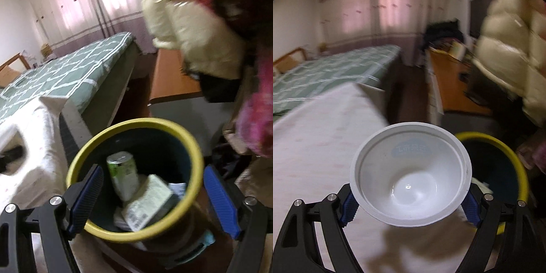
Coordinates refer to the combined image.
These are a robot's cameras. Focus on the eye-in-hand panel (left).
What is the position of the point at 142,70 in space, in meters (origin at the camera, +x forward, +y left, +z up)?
(2.363, -0.070, 0.967)

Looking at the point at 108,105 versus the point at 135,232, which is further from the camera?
the point at 108,105

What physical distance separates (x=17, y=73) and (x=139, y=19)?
2.260 meters

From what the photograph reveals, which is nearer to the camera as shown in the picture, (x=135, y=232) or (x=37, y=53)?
(x=135, y=232)

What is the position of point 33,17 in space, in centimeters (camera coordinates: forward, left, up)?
(239.0, 225.3, 241.1)

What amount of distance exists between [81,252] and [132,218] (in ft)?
0.585

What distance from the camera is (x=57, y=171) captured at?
0.277m

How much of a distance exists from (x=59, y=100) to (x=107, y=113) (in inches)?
26.48

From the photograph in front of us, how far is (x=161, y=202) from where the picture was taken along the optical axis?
31.0 centimetres

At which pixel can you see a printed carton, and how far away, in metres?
(149,206), 0.324 metres

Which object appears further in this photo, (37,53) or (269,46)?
(37,53)

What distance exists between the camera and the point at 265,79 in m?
0.139

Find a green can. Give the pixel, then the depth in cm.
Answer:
[124, 176], 34.4 cm

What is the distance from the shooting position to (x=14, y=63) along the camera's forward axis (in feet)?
7.460

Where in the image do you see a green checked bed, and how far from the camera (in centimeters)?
[66,73], 133.1 centimeters

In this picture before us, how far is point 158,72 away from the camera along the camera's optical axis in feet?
2.523

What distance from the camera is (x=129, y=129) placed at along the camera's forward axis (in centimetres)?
35.1

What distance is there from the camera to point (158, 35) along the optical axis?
29.4 cm

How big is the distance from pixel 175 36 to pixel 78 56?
1.832 metres

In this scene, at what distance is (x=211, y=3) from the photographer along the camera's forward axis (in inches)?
4.87
